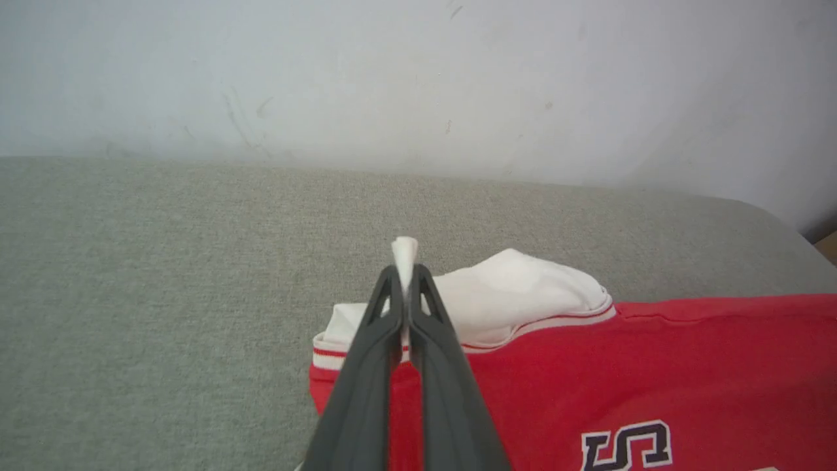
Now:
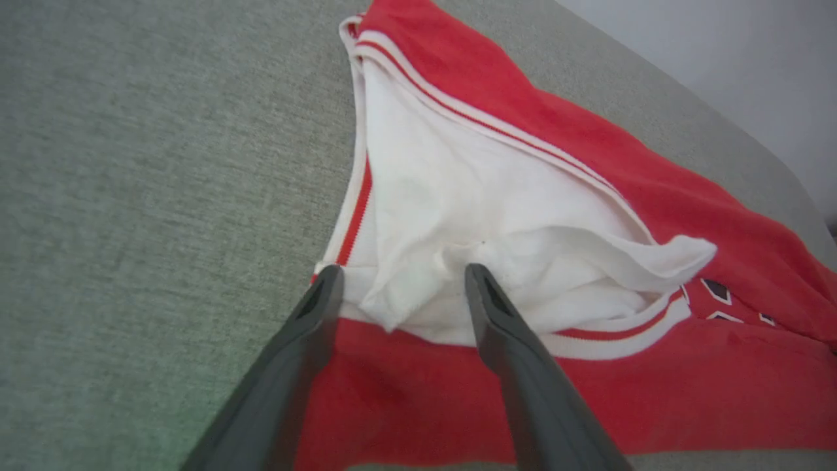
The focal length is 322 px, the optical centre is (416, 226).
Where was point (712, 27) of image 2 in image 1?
[642, 124]
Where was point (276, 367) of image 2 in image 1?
on the gripper
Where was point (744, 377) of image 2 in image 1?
out of view
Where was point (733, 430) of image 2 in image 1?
out of view
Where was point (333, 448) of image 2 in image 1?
out of view
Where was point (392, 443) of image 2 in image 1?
out of view
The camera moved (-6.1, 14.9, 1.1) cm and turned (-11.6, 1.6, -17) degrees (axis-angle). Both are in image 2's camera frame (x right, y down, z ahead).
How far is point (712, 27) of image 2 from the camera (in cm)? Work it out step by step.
Same point in image 1: (642, 124)
Lens distortion: too large to triangulate
Depth by eye ≈ 43.6 cm
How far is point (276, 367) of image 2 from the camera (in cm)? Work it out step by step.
Same point in image 1: it moves with the camera, so can't triangulate
Depth by eye ≈ 6.4 cm
